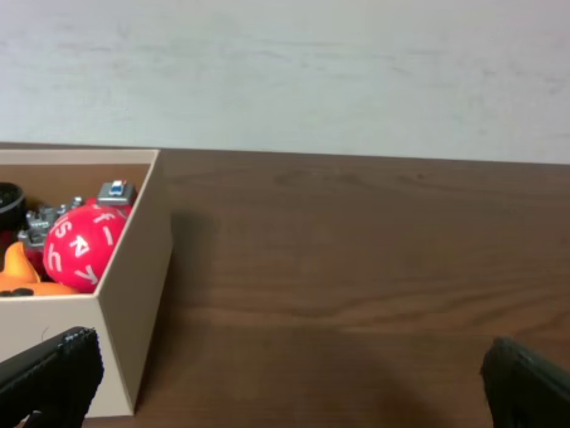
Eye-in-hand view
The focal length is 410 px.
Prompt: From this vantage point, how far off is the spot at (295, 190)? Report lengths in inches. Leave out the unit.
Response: 20.2

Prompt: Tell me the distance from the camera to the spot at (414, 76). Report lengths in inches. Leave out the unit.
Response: 21.6

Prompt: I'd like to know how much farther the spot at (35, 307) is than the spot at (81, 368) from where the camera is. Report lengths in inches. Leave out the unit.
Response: 3.9

